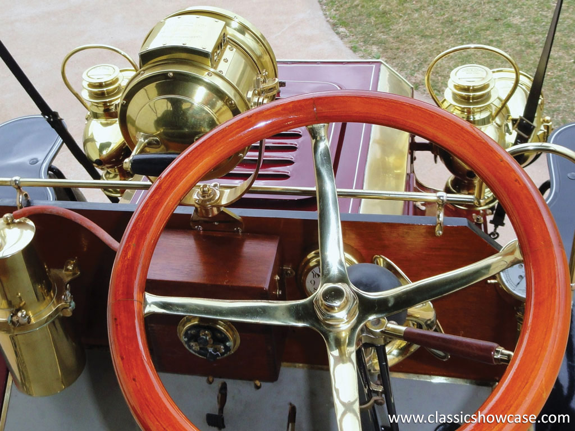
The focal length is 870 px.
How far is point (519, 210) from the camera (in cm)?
83.5
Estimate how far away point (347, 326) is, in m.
0.849
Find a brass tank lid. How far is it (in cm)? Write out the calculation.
Location: (471, 86)
Endpoints: (447, 87), (494, 86)
Size in the image = sqrt((494 - 447)^2 + (87 - 86)^2) = 47 px
Real size ≈ 6.8 cm
Distance from the camera = focal length * real size / size in the image = 870 * 6.8 / 47 = 125.9 cm
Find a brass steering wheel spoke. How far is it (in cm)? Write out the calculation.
Location: (232, 309)
Endpoints: (144, 305), (314, 313)
Size in the image = sqrt((314 - 144)^2 + (313 - 305)^2) = 170 px
Real size ≈ 17.0 cm
Distance from the camera = focal length * real size / size in the image = 870 * 17.0 / 170 = 87.0 cm
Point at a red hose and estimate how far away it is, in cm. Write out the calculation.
Location: (72, 218)
Endpoints: (17, 210), (118, 243)
Size in the image = sqrt((118 - 17)^2 + (243 - 210)^2) = 106 px
Real size ≈ 12.8 cm
Distance from the camera = focal length * real size / size in the image = 870 * 12.8 / 106 = 105.1 cm
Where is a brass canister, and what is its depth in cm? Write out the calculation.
Location: (196, 81)
Endpoints: (127, 143), (255, 27)
Size in the image = sqrt((255 - 127)^2 + (143 - 27)^2) = 173 px
Real size ≈ 20.9 cm
Distance from the camera = focal length * real size / size in the image = 870 * 20.9 / 173 = 105.1 cm
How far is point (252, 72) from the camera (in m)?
1.129
